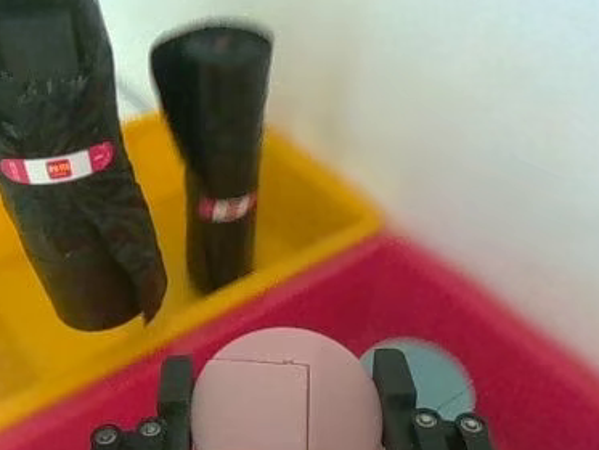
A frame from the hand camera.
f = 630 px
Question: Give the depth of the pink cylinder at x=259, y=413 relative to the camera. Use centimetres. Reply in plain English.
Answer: As far as I can tell, the pink cylinder at x=259, y=413 is 15.3 cm from the camera.

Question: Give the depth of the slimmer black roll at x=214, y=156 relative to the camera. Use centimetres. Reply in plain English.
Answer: As far as I can tell, the slimmer black roll at x=214, y=156 is 31.8 cm from the camera.

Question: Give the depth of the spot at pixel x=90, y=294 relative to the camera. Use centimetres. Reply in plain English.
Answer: As far as I can tell, the spot at pixel x=90, y=294 is 24.1 cm from the camera.

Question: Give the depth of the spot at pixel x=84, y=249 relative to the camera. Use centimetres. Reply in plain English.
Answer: As far as I can tell, the spot at pixel x=84, y=249 is 22.5 cm from the camera.

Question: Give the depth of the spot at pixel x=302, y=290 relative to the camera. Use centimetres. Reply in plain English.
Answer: As far as I can tell, the spot at pixel x=302, y=290 is 31.3 cm from the camera.

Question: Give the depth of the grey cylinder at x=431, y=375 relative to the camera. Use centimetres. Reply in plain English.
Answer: As far as I can tell, the grey cylinder at x=431, y=375 is 26.0 cm from the camera.

